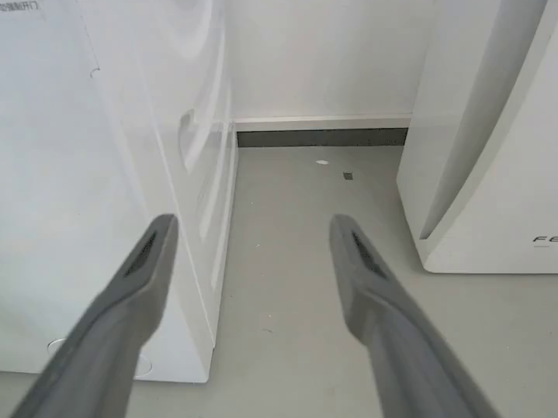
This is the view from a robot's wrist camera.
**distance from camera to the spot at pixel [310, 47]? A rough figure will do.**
68 cm

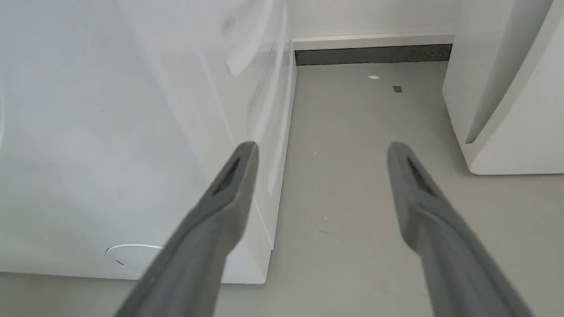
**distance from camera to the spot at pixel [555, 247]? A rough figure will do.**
42 cm

